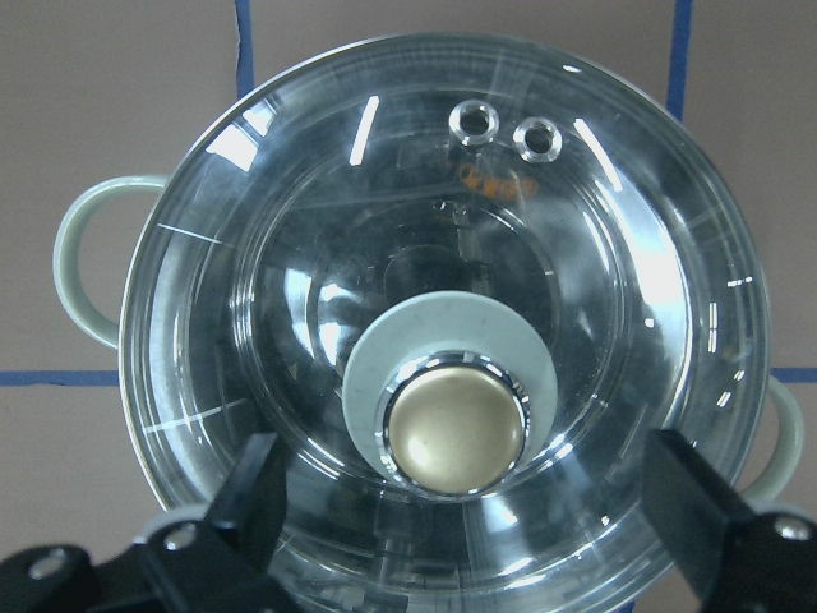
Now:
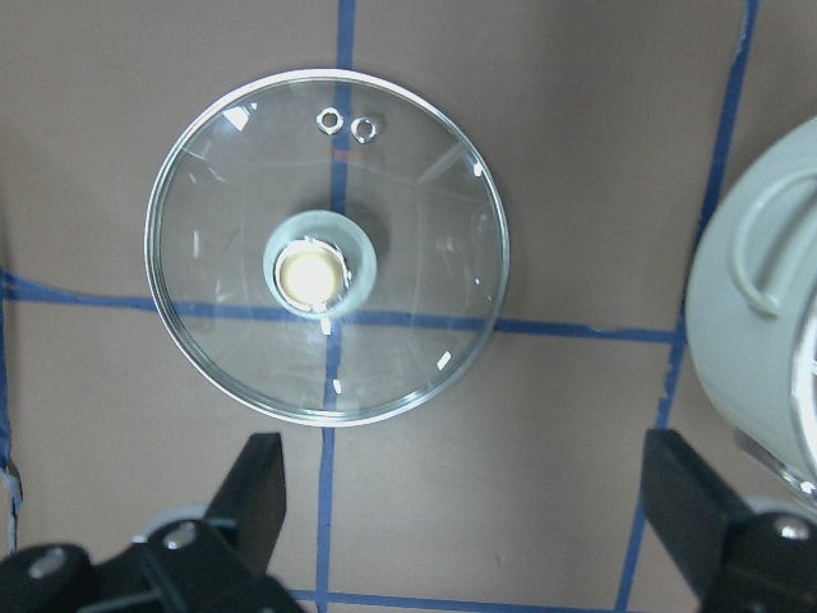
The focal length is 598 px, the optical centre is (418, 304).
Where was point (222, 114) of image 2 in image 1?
out of view
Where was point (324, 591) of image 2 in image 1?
out of view
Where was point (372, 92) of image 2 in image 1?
out of view
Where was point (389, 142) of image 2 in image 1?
out of view
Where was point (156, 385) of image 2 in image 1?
out of view
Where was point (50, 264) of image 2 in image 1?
out of view
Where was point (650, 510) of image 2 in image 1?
on the gripper
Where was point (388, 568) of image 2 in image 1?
out of view
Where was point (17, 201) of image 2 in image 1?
out of view
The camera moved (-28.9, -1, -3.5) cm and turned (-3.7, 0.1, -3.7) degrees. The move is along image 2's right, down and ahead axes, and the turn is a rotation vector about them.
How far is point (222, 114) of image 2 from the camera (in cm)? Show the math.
In image 1: out of view, so can't triangulate
Depth by eye ≈ 36.7 cm
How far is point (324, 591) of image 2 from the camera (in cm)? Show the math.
In image 1: out of view, so can't triangulate
Depth by eye ≈ 46.4 cm
